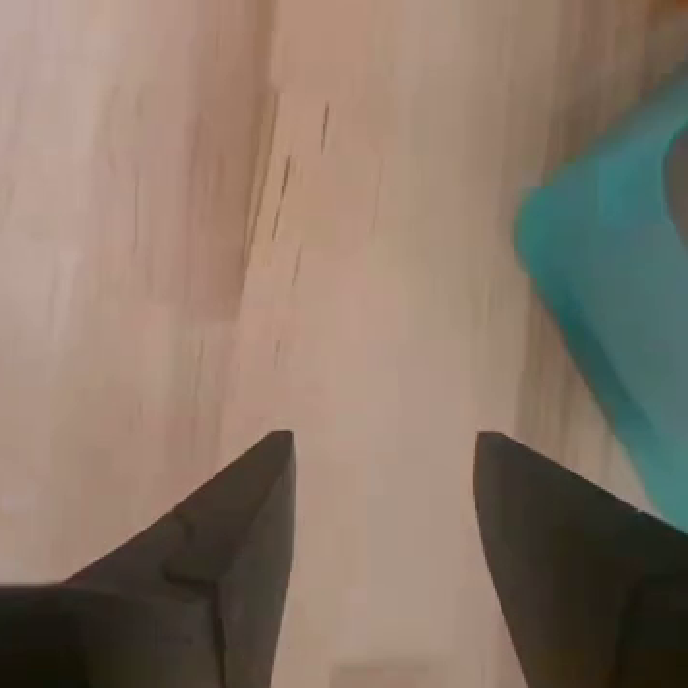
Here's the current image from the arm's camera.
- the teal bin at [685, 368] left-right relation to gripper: right
